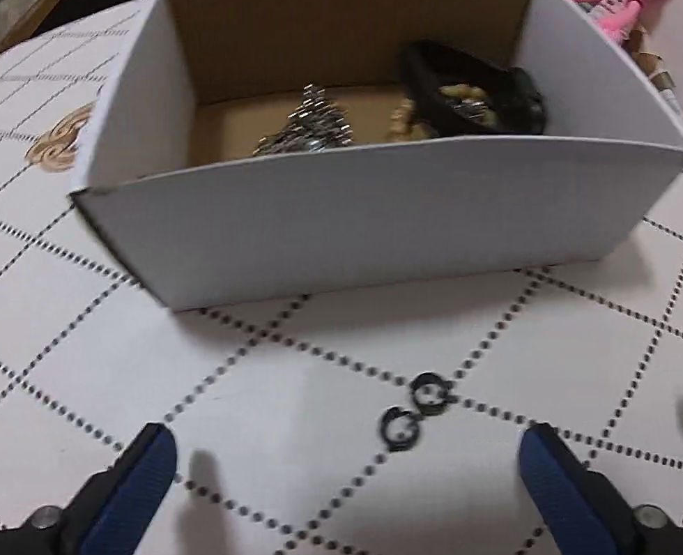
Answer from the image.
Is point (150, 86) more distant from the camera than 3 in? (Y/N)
Y.
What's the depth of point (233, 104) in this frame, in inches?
7.8 in.
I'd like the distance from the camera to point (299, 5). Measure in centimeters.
16.1 cm.
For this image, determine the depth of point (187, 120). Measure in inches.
7.1 in.
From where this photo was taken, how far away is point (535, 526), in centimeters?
11.2 cm.
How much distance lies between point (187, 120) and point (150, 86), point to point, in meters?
0.050 m.
